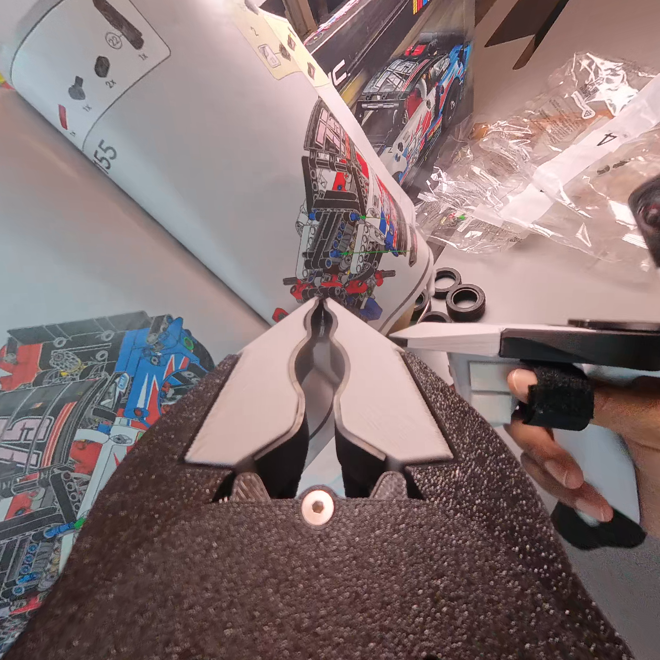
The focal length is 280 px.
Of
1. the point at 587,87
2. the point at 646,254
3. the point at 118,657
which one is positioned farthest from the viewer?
the point at 587,87

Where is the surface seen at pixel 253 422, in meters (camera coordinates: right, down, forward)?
(-0.020, 0.024, 0.072)

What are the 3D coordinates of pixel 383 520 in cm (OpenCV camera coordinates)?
(1.0, 3.4, 5.0)

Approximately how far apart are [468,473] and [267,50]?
188 mm

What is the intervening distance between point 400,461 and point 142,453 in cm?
6.0

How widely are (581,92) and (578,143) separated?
0.072 m

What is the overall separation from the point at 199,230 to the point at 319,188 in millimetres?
64

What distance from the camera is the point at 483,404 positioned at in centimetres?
15.6

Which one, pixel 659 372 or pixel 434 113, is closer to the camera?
pixel 659 372

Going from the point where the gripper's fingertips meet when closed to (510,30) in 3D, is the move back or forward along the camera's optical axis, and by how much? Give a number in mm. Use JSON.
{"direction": "forward", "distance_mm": 425}

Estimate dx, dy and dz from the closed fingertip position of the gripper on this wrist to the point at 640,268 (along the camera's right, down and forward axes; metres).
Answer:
(0.326, -0.050, 0.138)

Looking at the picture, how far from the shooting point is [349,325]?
0.112 meters

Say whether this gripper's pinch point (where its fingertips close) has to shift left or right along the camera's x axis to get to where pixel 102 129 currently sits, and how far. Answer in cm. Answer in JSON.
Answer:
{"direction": "left", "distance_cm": 8.3}

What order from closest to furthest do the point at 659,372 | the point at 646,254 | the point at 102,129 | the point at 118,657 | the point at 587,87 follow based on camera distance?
1. the point at 118,657
2. the point at 102,129
3. the point at 659,372
4. the point at 646,254
5. the point at 587,87

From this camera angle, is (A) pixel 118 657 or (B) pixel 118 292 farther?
(B) pixel 118 292

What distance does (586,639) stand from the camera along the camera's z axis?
4.0 cm

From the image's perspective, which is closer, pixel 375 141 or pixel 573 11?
pixel 375 141

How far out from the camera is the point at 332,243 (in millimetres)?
152

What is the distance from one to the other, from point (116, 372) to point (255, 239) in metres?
0.085

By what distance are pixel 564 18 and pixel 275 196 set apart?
79.8cm

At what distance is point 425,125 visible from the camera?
15.19 inches

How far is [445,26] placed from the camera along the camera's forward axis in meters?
0.328

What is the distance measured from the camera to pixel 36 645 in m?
0.040

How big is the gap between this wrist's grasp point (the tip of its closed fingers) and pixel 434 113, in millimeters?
396

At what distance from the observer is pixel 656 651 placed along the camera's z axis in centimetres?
17.8

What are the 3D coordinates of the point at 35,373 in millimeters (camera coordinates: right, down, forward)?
(-118, 18, 112)

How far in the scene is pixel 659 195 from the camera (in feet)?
0.471
